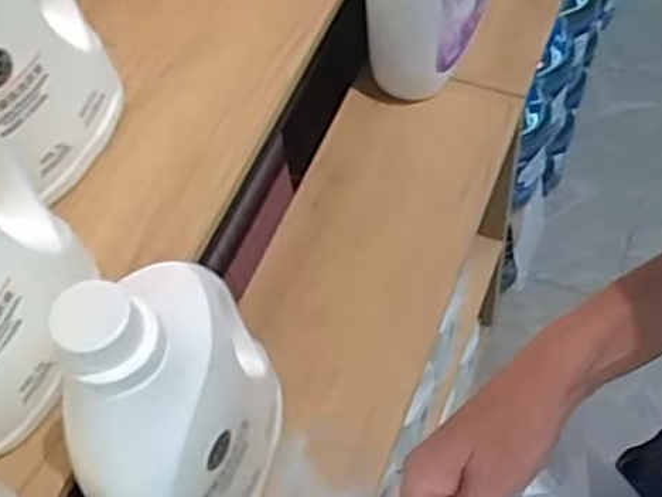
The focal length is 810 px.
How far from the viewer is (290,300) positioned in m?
0.824

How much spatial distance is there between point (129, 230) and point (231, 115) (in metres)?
0.156

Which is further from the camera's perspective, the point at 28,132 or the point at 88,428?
the point at 28,132

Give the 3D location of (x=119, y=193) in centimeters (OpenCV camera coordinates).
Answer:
(-18.5, -4.8, 75.1)

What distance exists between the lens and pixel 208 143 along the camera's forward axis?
2.620 ft

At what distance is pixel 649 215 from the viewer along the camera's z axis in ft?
5.283

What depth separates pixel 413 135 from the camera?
0.907 metres

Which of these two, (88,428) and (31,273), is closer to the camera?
(88,428)

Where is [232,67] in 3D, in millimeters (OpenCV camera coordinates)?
(-95, -180, 837)

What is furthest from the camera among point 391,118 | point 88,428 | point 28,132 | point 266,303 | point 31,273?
point 391,118

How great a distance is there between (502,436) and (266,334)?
1.454 feet

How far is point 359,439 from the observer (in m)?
0.771

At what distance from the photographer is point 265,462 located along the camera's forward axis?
2.315 feet

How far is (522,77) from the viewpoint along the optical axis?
3.153 ft

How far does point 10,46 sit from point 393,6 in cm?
37.0

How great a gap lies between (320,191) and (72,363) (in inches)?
17.46

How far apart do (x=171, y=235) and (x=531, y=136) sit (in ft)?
1.745

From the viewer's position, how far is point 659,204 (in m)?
1.615

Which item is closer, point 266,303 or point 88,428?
point 88,428

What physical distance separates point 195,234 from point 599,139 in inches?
50.43

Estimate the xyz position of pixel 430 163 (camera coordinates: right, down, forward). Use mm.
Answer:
(112, -93, 888)

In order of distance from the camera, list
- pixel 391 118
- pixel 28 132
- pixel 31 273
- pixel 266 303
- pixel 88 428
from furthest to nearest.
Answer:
pixel 391 118 → pixel 266 303 → pixel 28 132 → pixel 31 273 → pixel 88 428

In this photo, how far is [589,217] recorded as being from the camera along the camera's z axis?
64.45 inches
